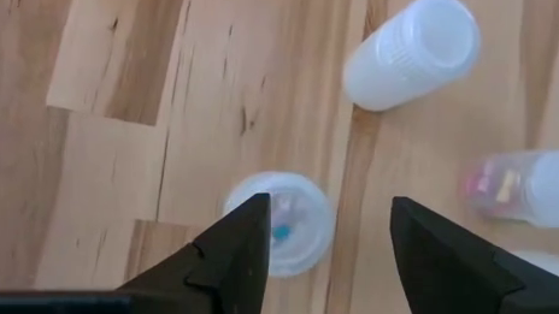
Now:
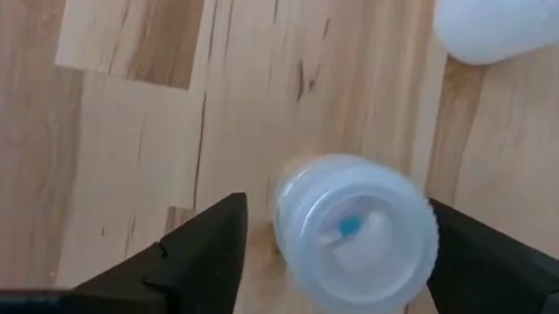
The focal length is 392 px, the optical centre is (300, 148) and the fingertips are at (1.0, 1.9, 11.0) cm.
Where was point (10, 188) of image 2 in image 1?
out of view
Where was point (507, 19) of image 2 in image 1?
[385, 80]
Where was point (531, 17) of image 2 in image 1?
[397, 79]
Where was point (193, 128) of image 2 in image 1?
[157, 156]
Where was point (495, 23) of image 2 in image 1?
[378, 82]
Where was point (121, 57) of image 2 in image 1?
[101, 100]
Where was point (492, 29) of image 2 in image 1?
[377, 86]
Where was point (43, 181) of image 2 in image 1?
[28, 200]
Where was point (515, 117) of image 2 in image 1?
[403, 149]
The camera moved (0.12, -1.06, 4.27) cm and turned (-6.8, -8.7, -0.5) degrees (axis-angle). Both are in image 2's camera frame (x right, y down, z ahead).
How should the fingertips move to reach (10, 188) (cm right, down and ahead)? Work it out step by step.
Same point in image 1: out of view, so can't triangulate
Depth by eye ≈ 12.8 cm
Right of the camera = (x − centre x) × depth ÷ focal length = (10 − 300) × 12.8 ÷ 392 = -9.5 cm
Down from the camera = (y − centre y) × depth ÷ focal length = (188 − 148) × 12.8 ÷ 392 = 1.3 cm
From the fingertips = (right, down, depth) − fingertips = (-9.5, 1.3, 12.8) − (1.0, 1.9, 11.0) = (-10.5, -0.6, 1.8) cm
Between the fingers? no
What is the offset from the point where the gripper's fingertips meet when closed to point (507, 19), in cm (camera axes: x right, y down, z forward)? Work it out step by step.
Same point in image 1: (385, 80)
Lens distortion: small
With the camera's turn undone = (385, 80) rotated by (6.8, 8.7, 0.5) degrees = (454, 27)
Shift in x = 454 − 507 = -53 px
Pixels from centre = 454 − 300 = 154 px
Depth = (focal length × move right − pixels from centre × move ahead) ÷ shift = (392 × 0.12 − 154 × 4.27) ÷ (-53) = (47.04 − 657.58) ÷ (-53) = -610.54 ÷ (-53) = 11.5 cm
Right of the camera = (x − centre x) × depth ÷ focal length = (507 − 300) × 11.5 ÷ 392 = 6.1 cm
Down from the camera = (y − centre y) × depth ÷ focal length = (19 − 148) × 11.5 ÷ 392 = -3.8 cm
From the fingertips = (right, down, depth) − fingertips = (6.1, -3.8, 11.5) − (1.0, 1.9, 11.0) = (5.1, -5.7, 0.5) cm
Between the fingers? no
